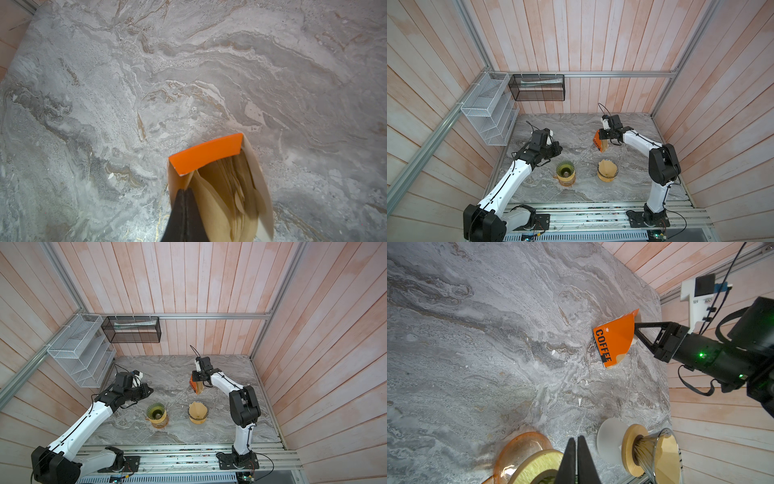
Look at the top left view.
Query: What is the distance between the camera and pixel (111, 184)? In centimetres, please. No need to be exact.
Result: 23 centimetres.
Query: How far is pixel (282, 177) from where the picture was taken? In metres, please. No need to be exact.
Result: 0.17 metres.
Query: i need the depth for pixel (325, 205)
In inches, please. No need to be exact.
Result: 6 inches.
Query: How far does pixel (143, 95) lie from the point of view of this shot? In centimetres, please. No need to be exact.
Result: 25 centimetres.
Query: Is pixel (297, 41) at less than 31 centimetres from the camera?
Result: Yep.
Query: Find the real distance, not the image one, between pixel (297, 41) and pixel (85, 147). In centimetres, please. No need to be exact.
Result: 40 centimetres.
